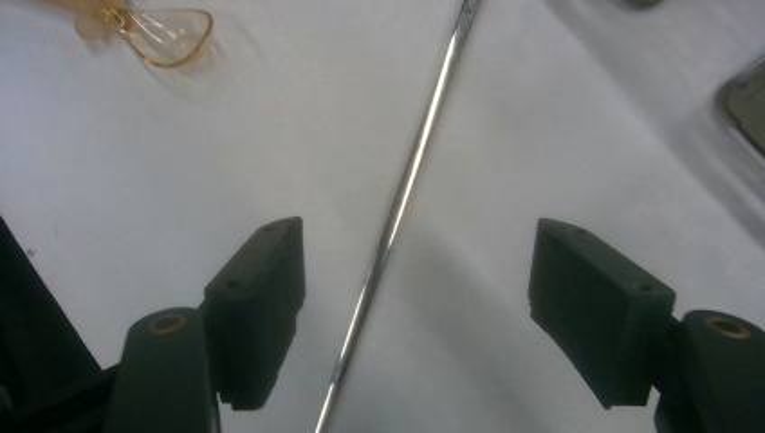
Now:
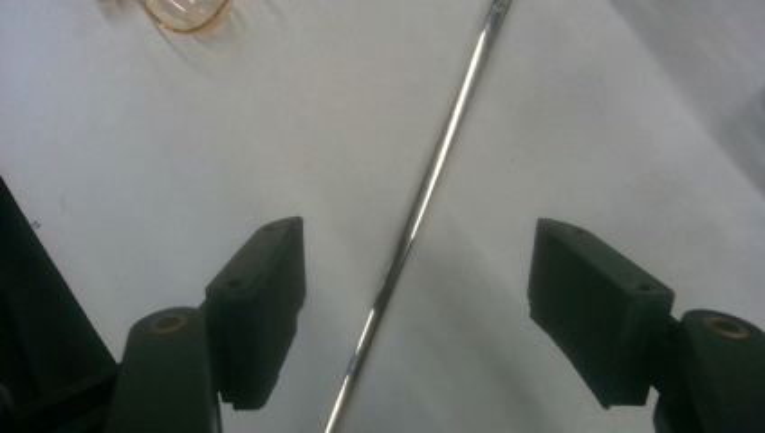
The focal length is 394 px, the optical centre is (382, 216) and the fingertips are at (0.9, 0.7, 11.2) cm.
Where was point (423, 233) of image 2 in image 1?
[402, 237]
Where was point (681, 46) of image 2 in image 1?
[630, 60]
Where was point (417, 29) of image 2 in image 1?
[386, 55]
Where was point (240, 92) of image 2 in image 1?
[223, 119]
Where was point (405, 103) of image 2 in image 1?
[378, 120]
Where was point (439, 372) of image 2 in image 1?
[421, 374]
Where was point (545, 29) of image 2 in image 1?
[506, 49]
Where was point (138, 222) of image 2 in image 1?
[128, 245]
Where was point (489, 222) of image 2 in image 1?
[467, 223]
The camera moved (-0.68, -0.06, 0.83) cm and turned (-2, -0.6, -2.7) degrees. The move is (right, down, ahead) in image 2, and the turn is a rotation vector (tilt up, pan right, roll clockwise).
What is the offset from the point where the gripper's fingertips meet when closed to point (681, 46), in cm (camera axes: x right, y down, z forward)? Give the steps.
In image 1: (630, 60)
Lens distortion: small
With the camera's turn undone = (630, 60) rotated by (2, 0.6, 2.7) degrees = (647, 55)
Parallax in x = 647 - 681 = -34 px
Pixels from centre = 647 - 382 = 265 px
Depth = (focal length * move right - pixels from centre * move ahead) / parallax = (394 * (-0.68) - 265 * 0.83) / (-34) = (-267.92 - 219.95) / (-34) = -487.87 / (-34) = 14.3 cm
Right of the camera: about 11.0 cm
Down from the camera: about -6.3 cm
From the fingertips = (right, down, depth) - fingertips = (11.0, -6.3, 14.3) - (0.9, 0.7, 11.2) = (10.1, -7.0, 3.1) cm
If I closed now, would that point be between the fingertips? no
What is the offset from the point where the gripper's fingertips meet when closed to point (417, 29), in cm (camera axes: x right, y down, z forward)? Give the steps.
In image 1: (386, 55)
Lens distortion: small
With the camera's turn undone = (386, 55) rotated by (2, 0.6, 2.7) degrees = (398, 39)
Parallax in x = 398 - 417 = -19 px
Pixels from centre = 398 - 382 = 16 px
Depth = (focal length * move right - pixels from centre * move ahead) / parallax = (394 * (-0.68) - 16 * 0.83) / (-19) = (-267.92 - 13.28) / (-19) = -281.2 / (-19) = 14.8 cm
Right of the camera = (x - centre x) * depth / focal length = (417 - 382) * 14.8 / 394 = 1.3 cm
Down from the camera = (y - centre y) * depth / focal length = (29 - 216) * 14.8 / 394 = -7.0 cm
From the fingertips = (right, down, depth) - fingertips = (1.3, -7.0, 14.8) - (0.9, 0.7, 11.2) = (0.4, -7.7, 3.6) cm
If I closed now, would that point be between the fingertips? no
